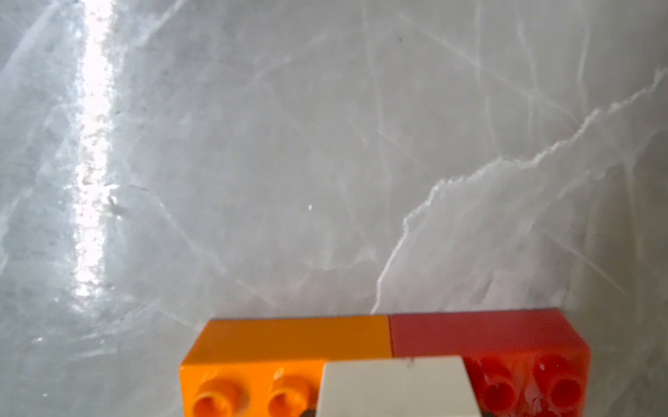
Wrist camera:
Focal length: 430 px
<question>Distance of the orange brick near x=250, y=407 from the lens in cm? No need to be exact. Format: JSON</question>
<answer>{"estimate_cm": 10}</answer>
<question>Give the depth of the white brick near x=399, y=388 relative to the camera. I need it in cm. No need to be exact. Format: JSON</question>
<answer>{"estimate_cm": 9}</answer>
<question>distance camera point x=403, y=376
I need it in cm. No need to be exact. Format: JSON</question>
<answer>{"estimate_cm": 9}</answer>
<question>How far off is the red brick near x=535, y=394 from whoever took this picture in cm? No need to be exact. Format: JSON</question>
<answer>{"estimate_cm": 10}</answer>
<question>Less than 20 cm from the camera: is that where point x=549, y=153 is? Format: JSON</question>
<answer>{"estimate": true}</answer>
